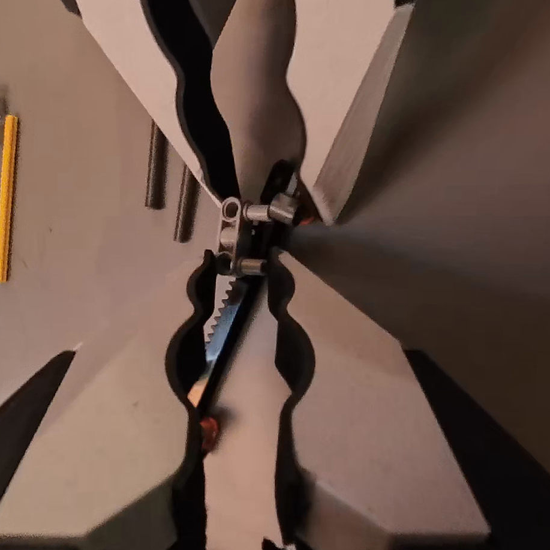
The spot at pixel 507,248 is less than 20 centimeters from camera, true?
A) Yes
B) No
A
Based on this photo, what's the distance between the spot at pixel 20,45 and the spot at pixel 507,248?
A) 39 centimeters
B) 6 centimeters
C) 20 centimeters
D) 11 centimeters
C
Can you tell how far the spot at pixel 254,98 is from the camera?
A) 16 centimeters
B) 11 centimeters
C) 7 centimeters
A
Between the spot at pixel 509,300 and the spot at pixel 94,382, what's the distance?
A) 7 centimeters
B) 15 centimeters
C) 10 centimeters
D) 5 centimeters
C
